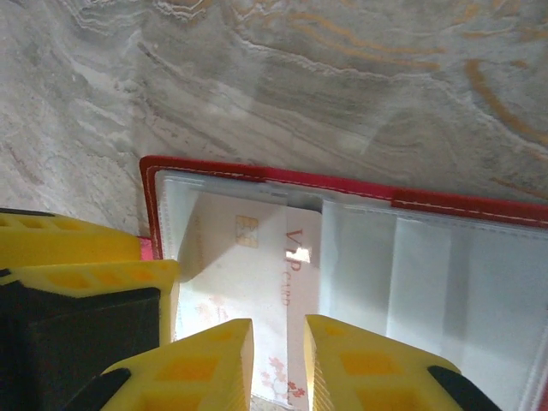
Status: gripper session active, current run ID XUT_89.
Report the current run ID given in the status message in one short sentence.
The current run ID is XUT_89.
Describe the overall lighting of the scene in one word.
Dim
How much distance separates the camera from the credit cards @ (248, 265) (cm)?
11.3 centimetres.
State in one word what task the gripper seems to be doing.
Grasping
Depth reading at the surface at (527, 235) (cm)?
8.5 centimetres.
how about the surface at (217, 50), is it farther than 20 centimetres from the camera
No.
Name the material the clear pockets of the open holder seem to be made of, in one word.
Plastic
